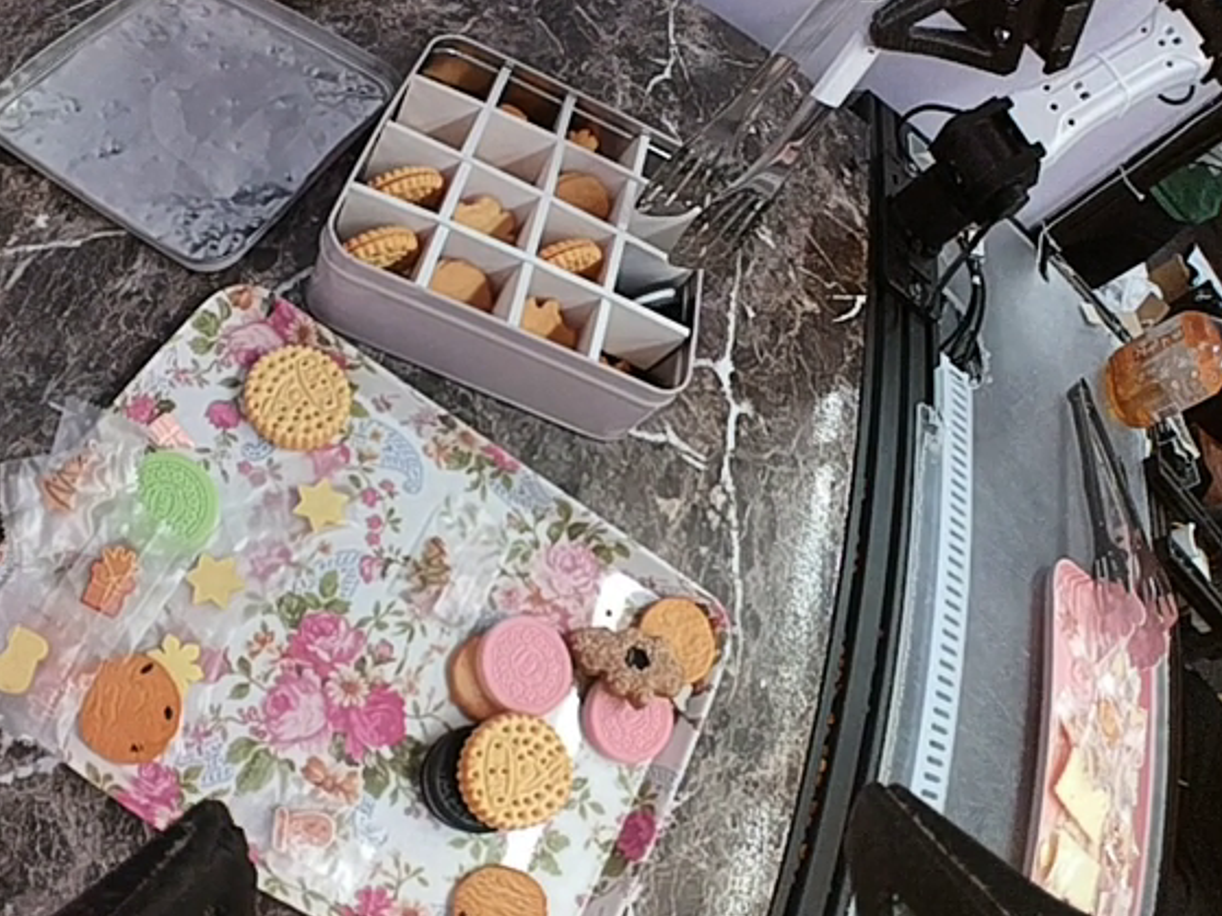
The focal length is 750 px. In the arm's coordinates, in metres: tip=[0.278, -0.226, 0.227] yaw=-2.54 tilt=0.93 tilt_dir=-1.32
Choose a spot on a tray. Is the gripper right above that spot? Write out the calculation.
Tray: pixel (451, 121)
Where the gripper would land: (332, 793)
Gap right in the picture ≈ 0.025 m
Gap up in the picture ≈ 0.331 m
Picture right, in the arm's axes = (cos(yaw), sin(yaw)) = (cos(-2.54), sin(-2.54)) = (-0.824, -0.566)
Picture up, in the arm's axes = (-sin(yaw), cos(yaw)) = (0.566, -0.824)
Move = gap right · picture right + gap up · picture up = 0.025 · (-0.824, -0.566) + 0.331 · (0.566, -0.824) = (0.167, -0.287) m
Goal = tip + move = (0.278, -0.226) + (0.167, -0.287) = (0.445, -0.513) m
Length of the move = √(0.167² + (-0.287)²) = 0.332 m
Lined up (within 0.02 m)? 0.332 ≥ 0.02, so no
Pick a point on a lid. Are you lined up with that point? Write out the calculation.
Lid: pixel (197, 103)
Where the gripper would land: (332, 793)
Gap right in the picture ≈ -0.116 m
Gap up in the picture ≈ 0.337 m
Picture right, in the arm's axes = (cos(yaw), sin(yaw)) = (cos(-2.54), sin(-2.54)) = (-0.824, -0.566)
Picture up, in the arm's axes = (-sin(yaw), cos(yaw)) = (0.566, -0.824)
Move = gap right · picture right + gap up · picture up = -0.116 · (-0.824, -0.566) + 0.337 · (0.566, -0.824) = (0.286, -0.212) m
Goal = tip + move = (0.278, -0.226) + (0.286, -0.212) = (0.564, -0.438) m
Length of the move = √(0.286² + (-0.212)²) = 0.356 m
Lined up (within 0.02 m)? 0.356 ≥ 0.02, so no
